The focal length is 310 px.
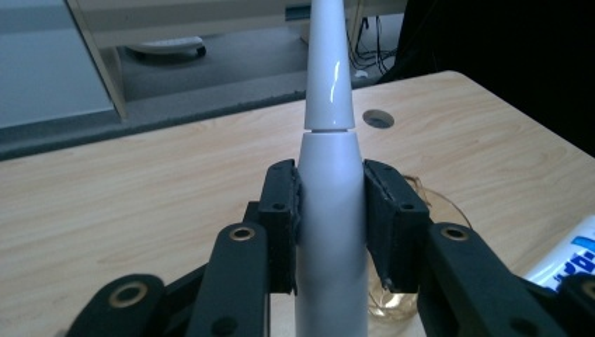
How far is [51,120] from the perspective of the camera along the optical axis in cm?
117.2

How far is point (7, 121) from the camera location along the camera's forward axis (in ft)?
3.625

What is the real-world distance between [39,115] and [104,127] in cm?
21.0

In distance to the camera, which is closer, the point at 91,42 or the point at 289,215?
the point at 289,215

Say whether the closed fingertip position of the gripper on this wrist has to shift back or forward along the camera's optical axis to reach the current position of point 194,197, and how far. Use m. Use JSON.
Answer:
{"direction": "forward", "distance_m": 0.234}

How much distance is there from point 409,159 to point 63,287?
15.90 inches

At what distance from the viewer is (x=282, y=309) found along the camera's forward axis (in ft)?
0.875

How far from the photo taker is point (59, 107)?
3.775 ft

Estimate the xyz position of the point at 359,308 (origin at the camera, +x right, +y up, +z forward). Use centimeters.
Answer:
(2.0, -4.4, 9.7)

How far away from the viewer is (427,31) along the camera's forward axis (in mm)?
1279

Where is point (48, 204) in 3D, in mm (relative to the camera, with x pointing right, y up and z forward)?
(-270, -38, 327)

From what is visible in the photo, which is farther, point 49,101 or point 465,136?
point 49,101

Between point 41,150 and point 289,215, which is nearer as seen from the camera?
point 289,215

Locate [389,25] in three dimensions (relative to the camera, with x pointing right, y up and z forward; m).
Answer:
(0.616, 0.960, 2.039)

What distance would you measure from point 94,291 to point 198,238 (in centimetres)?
9.7

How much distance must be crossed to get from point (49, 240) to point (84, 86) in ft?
3.547

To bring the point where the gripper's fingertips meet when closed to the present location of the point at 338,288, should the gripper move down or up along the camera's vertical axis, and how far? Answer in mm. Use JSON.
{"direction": "down", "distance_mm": 35}

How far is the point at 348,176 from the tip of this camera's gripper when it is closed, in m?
0.019

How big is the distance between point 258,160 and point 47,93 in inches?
45.23

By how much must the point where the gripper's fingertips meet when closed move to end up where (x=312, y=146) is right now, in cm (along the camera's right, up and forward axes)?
(-0.5, 0.9, -1.6)

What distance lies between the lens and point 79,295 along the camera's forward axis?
264 mm

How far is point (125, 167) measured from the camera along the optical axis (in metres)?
0.369

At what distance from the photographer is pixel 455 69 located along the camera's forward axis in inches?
54.44

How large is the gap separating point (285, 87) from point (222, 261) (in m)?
1.529

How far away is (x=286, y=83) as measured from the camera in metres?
1.558

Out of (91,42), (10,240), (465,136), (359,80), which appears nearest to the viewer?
(10,240)

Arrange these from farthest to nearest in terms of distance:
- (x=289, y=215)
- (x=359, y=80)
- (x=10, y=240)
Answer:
(x=359, y=80) → (x=10, y=240) → (x=289, y=215)
